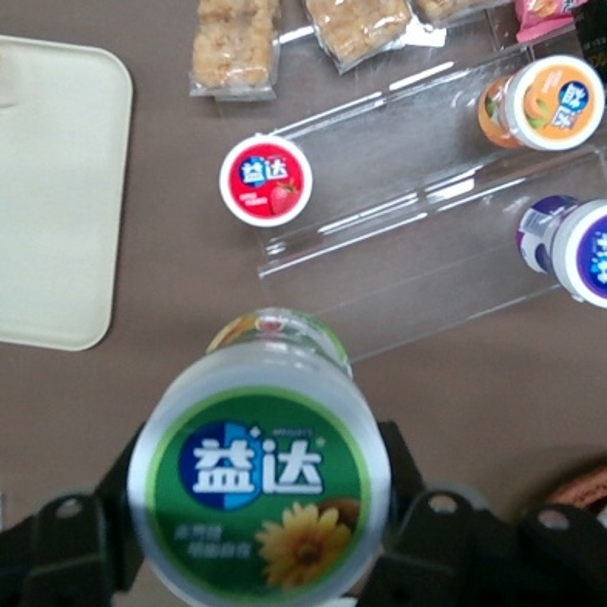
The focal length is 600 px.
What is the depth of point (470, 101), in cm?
50.8
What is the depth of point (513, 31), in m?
0.496
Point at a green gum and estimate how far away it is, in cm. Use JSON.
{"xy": [261, 490], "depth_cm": 11.9}
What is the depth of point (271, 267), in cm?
53.4
